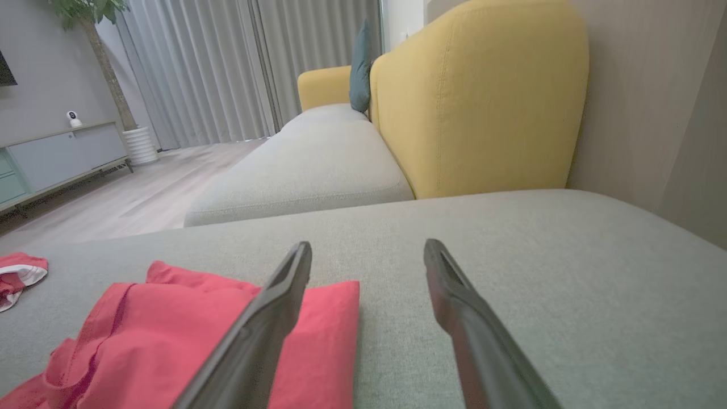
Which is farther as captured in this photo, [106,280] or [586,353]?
[106,280]

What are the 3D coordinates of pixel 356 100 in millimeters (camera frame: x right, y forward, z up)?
(-44, 1821, 829)

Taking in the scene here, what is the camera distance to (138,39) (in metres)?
3.104

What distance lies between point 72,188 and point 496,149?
3442mm

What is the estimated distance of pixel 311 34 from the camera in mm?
3201

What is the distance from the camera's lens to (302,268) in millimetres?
99

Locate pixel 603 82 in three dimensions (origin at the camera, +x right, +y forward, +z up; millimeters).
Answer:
(443, 499, 268)

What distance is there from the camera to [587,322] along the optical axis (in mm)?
215

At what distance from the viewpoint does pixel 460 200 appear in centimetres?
45.9

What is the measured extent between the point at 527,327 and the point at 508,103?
17.33 inches

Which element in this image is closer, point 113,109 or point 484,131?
point 484,131

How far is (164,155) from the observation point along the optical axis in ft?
11.105

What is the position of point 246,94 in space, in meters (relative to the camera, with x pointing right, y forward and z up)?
(-1.439, 3.426, 1.645)

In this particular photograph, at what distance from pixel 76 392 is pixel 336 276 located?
200 millimetres

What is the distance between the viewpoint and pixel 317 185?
0.662 metres

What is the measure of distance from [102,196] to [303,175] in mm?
2304

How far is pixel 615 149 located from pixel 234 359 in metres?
0.670

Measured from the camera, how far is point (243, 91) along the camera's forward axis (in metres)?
3.420

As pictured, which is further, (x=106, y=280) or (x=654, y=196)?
(x=654, y=196)

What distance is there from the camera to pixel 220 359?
0.211 feet

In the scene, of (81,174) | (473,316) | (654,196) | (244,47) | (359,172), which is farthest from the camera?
(244,47)

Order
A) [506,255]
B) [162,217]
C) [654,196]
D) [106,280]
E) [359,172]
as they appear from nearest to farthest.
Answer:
[506,255] → [106,280] → [654,196] → [359,172] → [162,217]

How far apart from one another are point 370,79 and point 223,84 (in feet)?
8.444
